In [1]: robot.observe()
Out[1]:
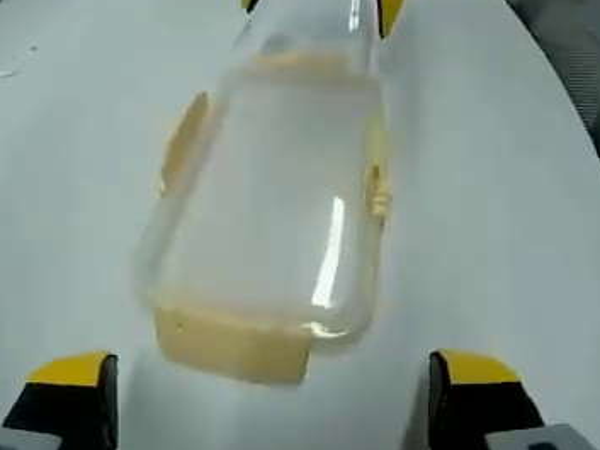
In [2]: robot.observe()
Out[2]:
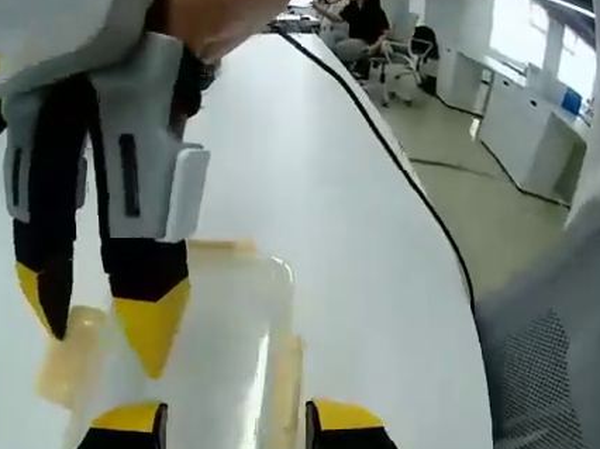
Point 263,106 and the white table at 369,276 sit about 403 millimeters from each other.
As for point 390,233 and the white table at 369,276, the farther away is point 390,233.
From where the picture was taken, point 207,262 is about 261 millimeters away.
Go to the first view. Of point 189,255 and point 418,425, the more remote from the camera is point 189,255.
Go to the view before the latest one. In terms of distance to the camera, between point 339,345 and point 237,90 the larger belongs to point 237,90.
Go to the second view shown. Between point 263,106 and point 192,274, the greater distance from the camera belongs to point 263,106.
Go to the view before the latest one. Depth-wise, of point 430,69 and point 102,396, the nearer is point 102,396.
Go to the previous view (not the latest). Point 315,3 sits 311 millimeters from the camera.
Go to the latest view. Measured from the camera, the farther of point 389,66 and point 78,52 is point 389,66.
